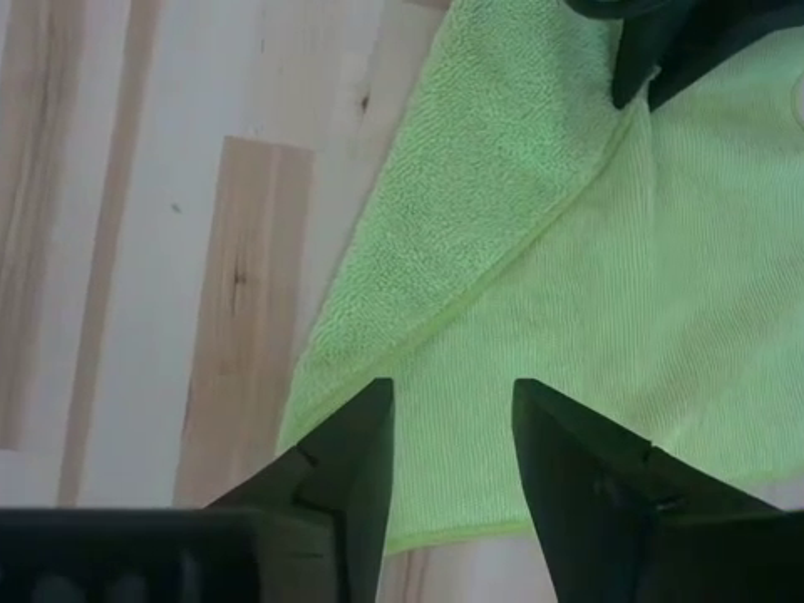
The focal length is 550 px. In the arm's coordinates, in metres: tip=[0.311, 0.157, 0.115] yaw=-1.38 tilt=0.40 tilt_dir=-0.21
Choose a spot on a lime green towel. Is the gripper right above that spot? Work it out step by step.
Lime green towel: pixel (588, 252)
Going straight down, the gripper lands at: (378, 352)
Offset right in the image ≈ 0.100 m
Offset up in the image ≈ 0.045 m
Image right, in the arm's axes = (cos(yaw), sin(yaw)) = (cos(-1.38), sin(-1.38)) = (0.190, -0.982)
Image up, in the arm's axes = (-sin(yaw), cos(yaw)) = (0.982, 0.190)
Move = offset right × image right + offset up × image up = 0.100 × (0.190, -0.982) + 0.045 × (0.982, 0.190) = (0.063, -0.090) m
Goal = tip + move = (0.311, 0.157) + (0.063, -0.090) = (0.374, 0.067) m
Length of the move = √(0.063² + (-0.090)²) = 0.110 m
Lined up (within 0.02 m)? 0.110 ≥ 0.02, so no
